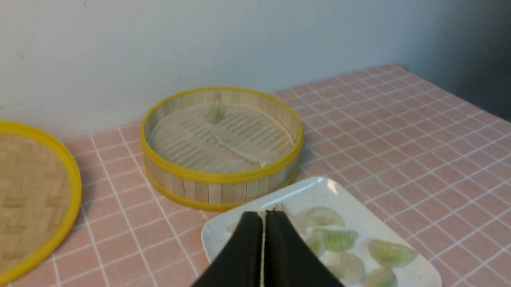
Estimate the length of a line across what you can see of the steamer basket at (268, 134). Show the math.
Physical span ~ 23.2 cm
Opposite edges: (142, 149), (300, 149)
Apparent span = 300 - 142 = 158 px
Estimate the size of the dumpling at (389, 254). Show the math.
Physical span ~ 5.7 cm
Opposite edges: (368, 250), (413, 260)
Apparent span = sqrt((413 - 368)**2 + (260 - 250)**2) = 46 px
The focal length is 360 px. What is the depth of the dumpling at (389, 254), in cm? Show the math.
Depth = focal length * physical span / apparent span = 360 * 5.7 / 46 = 44.6 cm
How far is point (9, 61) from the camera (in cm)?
50.7
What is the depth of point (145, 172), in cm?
56.4
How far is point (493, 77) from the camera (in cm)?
146.9
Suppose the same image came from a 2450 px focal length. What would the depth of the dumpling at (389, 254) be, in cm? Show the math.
Depth = focal length * physical span / apparent span = 2450 * 5.7 / 46 = 303.6 cm
